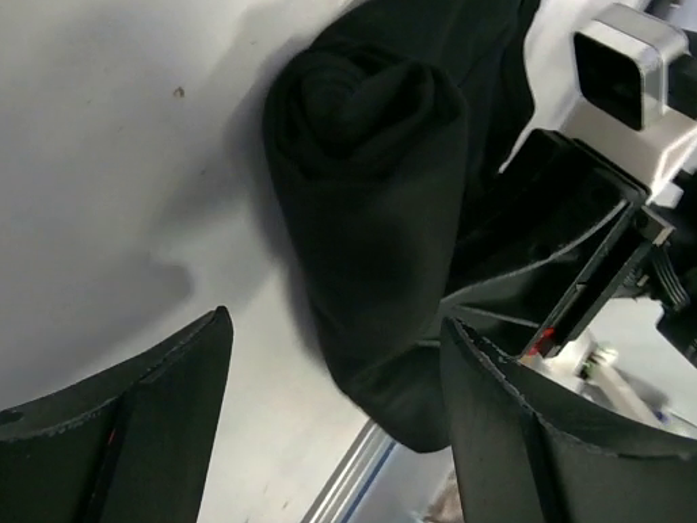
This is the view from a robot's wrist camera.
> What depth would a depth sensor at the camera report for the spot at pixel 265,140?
about 14.4 centimetres
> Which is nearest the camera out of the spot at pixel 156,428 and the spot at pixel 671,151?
the spot at pixel 156,428
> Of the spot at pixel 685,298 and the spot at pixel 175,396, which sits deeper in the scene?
the spot at pixel 685,298
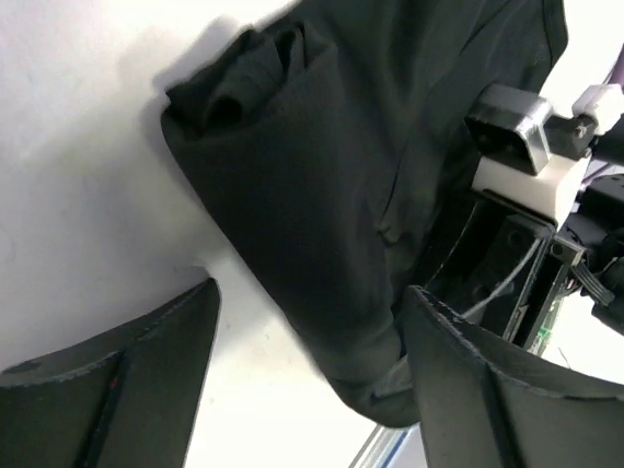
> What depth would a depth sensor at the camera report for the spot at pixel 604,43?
about 43.4 centimetres
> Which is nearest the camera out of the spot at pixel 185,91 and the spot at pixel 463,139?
the spot at pixel 185,91
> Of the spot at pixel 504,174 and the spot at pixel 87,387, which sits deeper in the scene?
the spot at pixel 504,174
